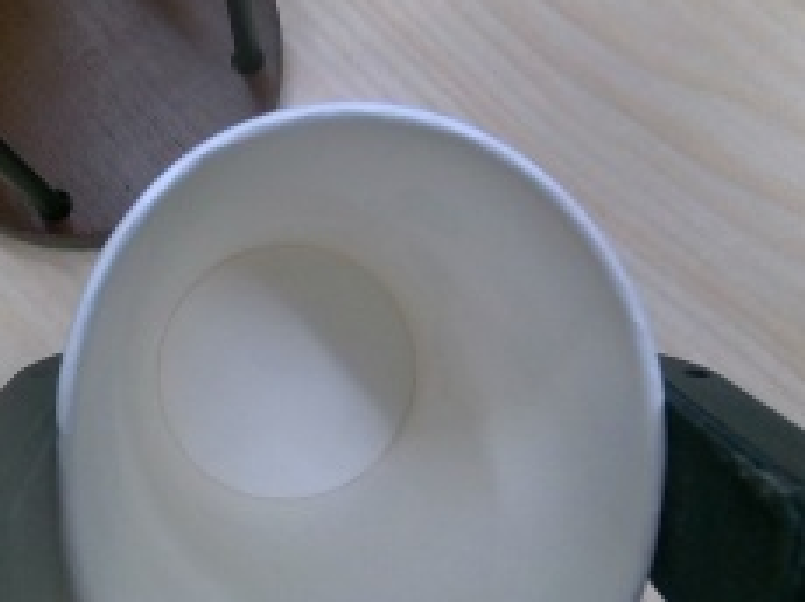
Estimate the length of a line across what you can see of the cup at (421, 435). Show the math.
Actual size ≈ 6.3 cm
Endpoints: (64, 435), (663, 435)
Apparent size = 663 − 64 = 599 px
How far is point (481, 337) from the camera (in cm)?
11.3
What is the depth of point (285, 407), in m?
0.148
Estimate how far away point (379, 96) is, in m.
0.210
